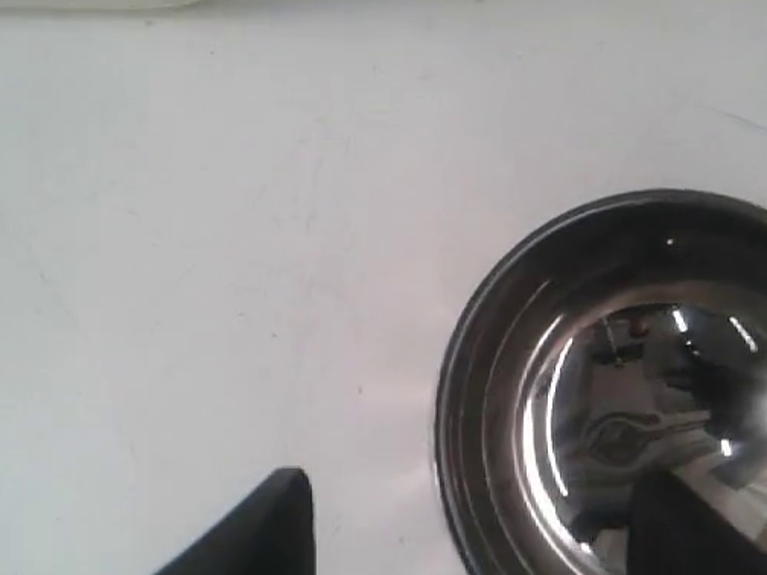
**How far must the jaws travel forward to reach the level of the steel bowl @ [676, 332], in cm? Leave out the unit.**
7.3

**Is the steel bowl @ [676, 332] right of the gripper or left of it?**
right

